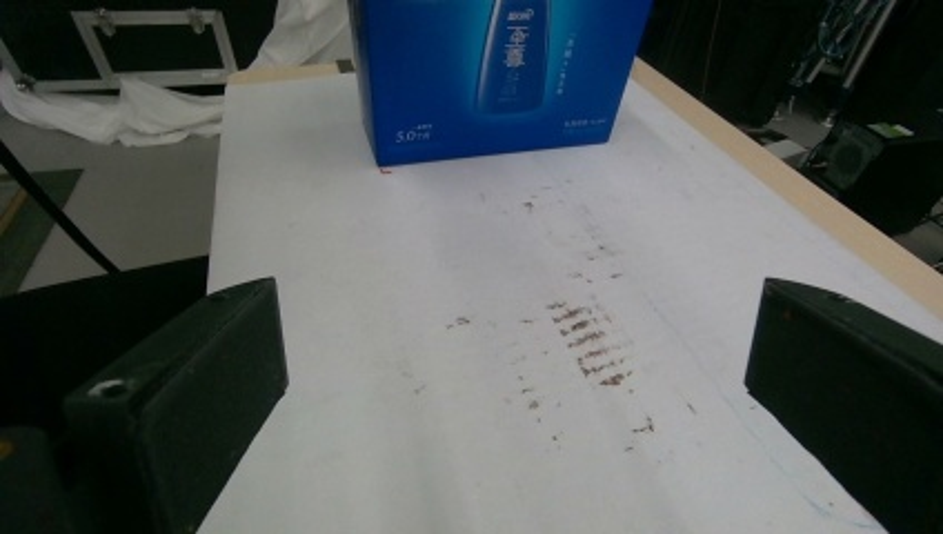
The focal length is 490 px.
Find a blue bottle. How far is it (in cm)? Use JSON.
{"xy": [512, 76], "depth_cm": 42.6}
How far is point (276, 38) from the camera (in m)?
1.41
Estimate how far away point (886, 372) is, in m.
0.07
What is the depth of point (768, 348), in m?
0.09
